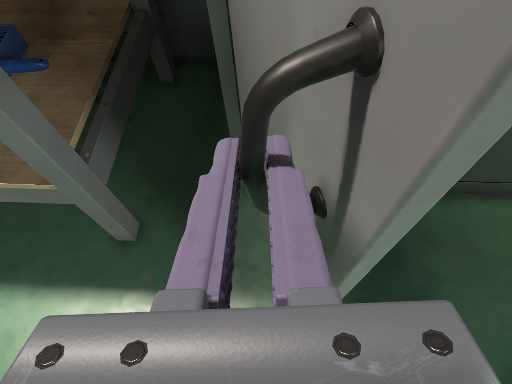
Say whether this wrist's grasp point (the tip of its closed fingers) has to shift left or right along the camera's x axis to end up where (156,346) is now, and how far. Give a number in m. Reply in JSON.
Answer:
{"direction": "left", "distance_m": 0.017}

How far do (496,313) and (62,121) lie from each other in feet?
2.936

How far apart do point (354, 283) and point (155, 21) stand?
82.7 centimetres

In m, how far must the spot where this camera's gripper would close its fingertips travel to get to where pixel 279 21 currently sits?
0.086

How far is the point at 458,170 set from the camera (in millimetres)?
93

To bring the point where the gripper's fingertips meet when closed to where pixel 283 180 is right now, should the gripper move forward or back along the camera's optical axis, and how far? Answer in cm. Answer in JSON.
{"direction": "back", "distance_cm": 4.5}

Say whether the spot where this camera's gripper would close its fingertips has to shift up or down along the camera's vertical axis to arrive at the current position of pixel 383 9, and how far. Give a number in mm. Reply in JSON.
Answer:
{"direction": "up", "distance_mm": 30}

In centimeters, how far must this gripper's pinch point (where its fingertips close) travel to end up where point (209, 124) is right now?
75.1

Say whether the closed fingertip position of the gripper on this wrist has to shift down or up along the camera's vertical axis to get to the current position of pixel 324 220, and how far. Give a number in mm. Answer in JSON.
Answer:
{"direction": "down", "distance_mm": 38}

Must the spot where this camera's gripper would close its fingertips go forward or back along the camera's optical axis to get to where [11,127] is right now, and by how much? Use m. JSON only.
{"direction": "forward", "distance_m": 0.223}

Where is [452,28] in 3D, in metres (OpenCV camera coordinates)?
(0.041, -0.034, 0.068)

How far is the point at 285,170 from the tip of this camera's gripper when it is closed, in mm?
43

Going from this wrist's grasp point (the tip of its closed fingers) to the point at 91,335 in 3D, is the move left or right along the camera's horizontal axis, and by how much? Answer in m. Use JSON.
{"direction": "left", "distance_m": 0.030}

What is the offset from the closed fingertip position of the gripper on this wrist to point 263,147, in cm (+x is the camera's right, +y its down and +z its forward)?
(0.4, 0.3, -3.9)

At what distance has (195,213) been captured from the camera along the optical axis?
4.26 inches

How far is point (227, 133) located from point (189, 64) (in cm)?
30.8

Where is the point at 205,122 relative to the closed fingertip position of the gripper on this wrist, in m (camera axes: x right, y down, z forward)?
(-0.138, -0.171, 0.725)

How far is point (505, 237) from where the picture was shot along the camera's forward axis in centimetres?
70.0

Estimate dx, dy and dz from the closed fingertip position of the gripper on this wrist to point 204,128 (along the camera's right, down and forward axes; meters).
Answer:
(-0.139, -0.152, 0.715)

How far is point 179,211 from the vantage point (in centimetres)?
76.2
